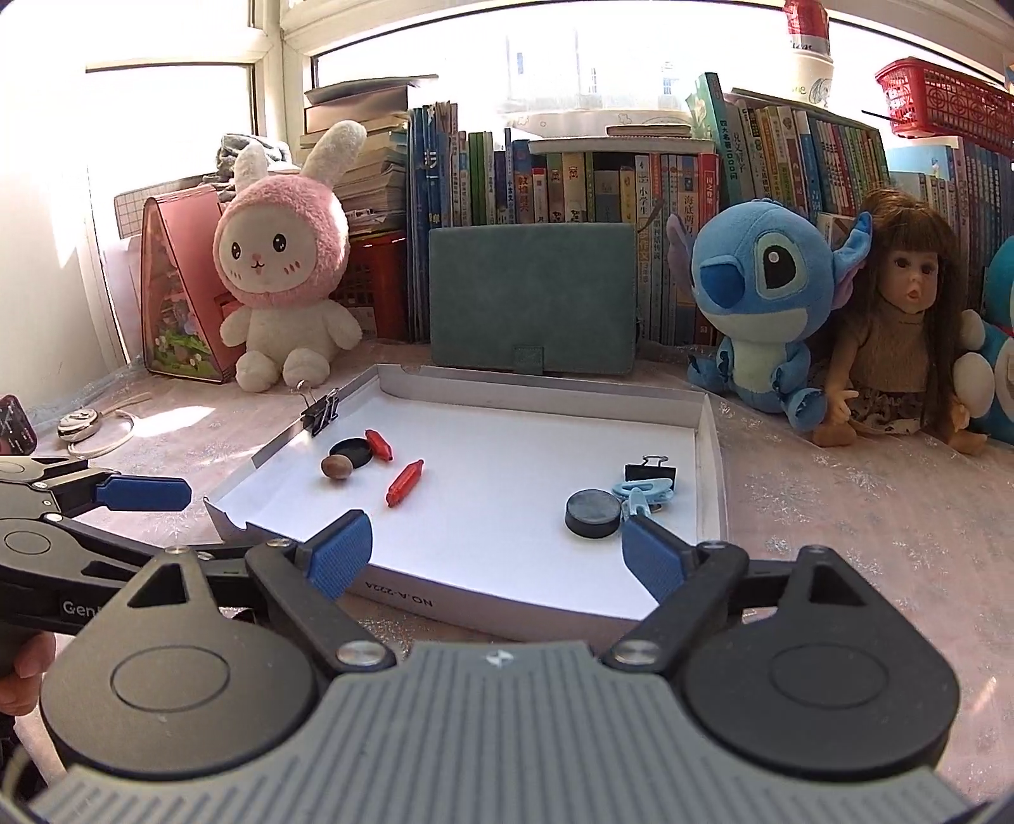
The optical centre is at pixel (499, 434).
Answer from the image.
Q: Please provide the camera-relative position of the black binder clip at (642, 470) as an (x, y, z) triple in millimetres, using the convention x right, y down, z forward.
A: (93, 44, 298)
Q: Could you estimate the x, y, z coordinates of the doll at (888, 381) relative to the camera? I'd like them in millimetres, and the axes are x right, y down, z forward.
A: (361, -20, 330)
Q: Camera-frame coordinates of the black puck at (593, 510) (x right, y down, z forward), in millimetres?
A: (55, 63, 272)
Q: With axes x right, y down, z forward, give the vector in millimetres that goes from the camera to the black disc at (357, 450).
A: (-110, 36, 349)
